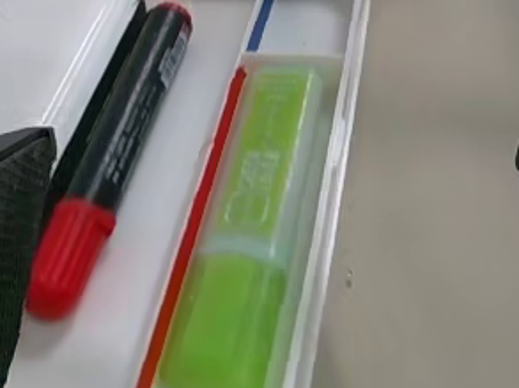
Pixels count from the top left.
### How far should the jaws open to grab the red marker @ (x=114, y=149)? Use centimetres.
The red marker @ (x=114, y=149): about 1.6 cm.

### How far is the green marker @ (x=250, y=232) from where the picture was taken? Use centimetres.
I'd say 19.7 cm.

